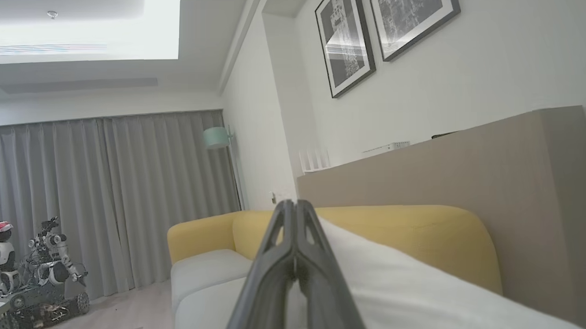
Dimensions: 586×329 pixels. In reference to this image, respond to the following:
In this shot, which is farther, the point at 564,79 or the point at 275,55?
the point at 275,55

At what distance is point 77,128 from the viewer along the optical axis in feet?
10.779

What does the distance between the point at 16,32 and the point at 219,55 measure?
5.680 ft

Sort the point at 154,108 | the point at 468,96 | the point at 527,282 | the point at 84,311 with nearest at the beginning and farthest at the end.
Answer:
the point at 527,282 < the point at 468,96 < the point at 84,311 < the point at 154,108

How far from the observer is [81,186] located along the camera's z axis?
3.196 metres

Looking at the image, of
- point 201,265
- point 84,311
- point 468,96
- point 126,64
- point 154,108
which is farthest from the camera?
point 154,108

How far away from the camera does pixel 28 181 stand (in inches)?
118.43

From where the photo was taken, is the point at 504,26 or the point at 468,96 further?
the point at 468,96

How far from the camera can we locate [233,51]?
9.551 ft

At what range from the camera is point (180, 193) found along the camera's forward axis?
359.1cm

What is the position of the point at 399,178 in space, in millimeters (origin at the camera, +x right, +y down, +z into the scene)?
(430, 55, 1141)

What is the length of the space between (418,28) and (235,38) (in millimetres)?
1974

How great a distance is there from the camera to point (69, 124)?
3.261 m

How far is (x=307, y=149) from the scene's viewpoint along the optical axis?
2.133m

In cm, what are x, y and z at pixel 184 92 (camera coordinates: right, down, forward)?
(-144.1, -95.2, 379.2)

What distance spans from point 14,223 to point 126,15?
2543mm

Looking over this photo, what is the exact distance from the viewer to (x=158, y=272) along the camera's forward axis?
332.9cm

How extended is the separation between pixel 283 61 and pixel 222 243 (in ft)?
5.918

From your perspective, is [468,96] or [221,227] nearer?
[468,96]

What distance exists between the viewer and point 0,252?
251.4 cm

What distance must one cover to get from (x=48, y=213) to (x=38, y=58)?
1.668 metres

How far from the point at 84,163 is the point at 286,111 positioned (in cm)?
267.2

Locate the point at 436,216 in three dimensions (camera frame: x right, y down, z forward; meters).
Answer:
(0.394, 0.143, 0.761)
